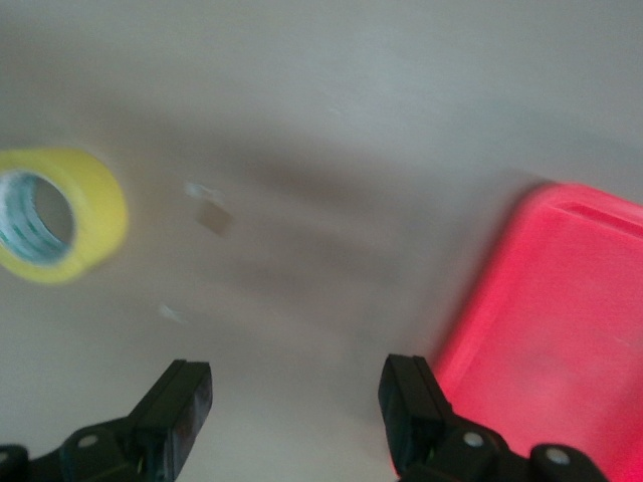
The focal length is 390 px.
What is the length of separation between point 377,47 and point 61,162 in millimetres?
269

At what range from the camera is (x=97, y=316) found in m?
0.395

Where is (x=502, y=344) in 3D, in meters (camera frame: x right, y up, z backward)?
(0.169, -0.097, -0.366)

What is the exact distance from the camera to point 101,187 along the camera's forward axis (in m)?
0.333

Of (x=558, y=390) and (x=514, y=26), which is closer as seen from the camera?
(x=514, y=26)

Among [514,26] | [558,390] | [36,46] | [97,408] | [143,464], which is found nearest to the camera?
[143,464]

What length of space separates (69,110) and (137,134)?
0.062 meters

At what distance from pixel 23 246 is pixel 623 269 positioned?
0.531m

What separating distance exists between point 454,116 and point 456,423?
0.252m

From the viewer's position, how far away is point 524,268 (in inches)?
13.47

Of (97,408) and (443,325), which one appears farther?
(97,408)

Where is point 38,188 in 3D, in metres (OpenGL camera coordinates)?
(-0.265, 0.050, -0.357)

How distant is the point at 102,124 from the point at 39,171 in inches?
2.62

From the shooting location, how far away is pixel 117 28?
312 millimetres

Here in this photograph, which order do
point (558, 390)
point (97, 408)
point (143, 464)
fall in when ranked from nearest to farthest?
point (143, 464)
point (558, 390)
point (97, 408)

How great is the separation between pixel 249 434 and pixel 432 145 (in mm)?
354

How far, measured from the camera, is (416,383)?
0.164m

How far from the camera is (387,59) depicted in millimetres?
305

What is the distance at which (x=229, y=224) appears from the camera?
35.5cm

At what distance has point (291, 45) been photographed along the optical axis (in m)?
0.307

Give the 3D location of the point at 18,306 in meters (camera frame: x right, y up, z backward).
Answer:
(-0.316, -0.066, -0.398)

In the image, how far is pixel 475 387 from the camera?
38.3 centimetres

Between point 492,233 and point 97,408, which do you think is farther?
point 97,408
